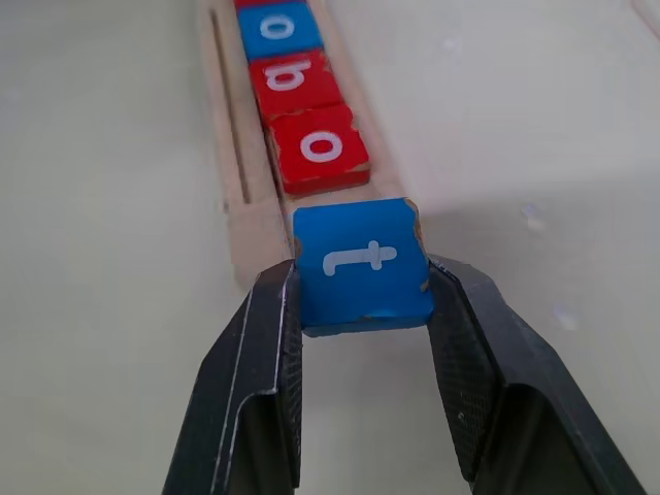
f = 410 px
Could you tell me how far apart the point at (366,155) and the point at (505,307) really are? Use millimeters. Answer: 81
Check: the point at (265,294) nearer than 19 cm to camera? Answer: yes
